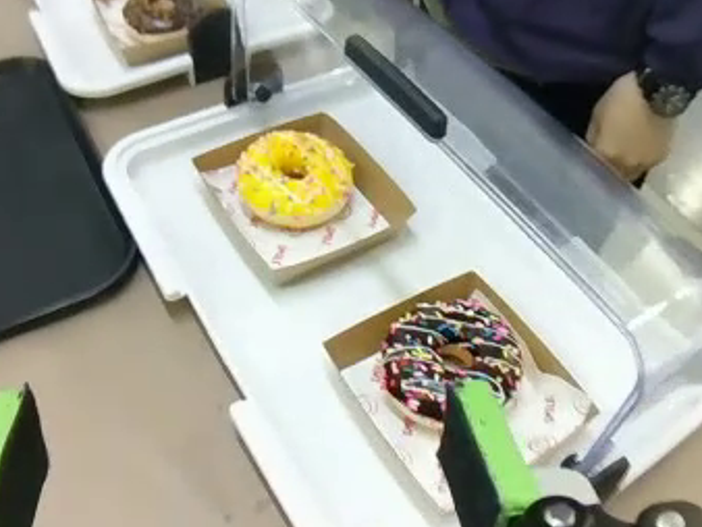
### From the camera's perspective, is 'to the left of the sprinkled chocolate donut located at <439, 345>' a wrong description of where the yellow donut located at <295, 179> is?
a. no
b. yes
a

### Should I advise someone starting from the sprinkled chocolate donut located at <439, 345> to search to the left in the image for the yellow donut located at <295, 179>?
a. no
b. yes
b

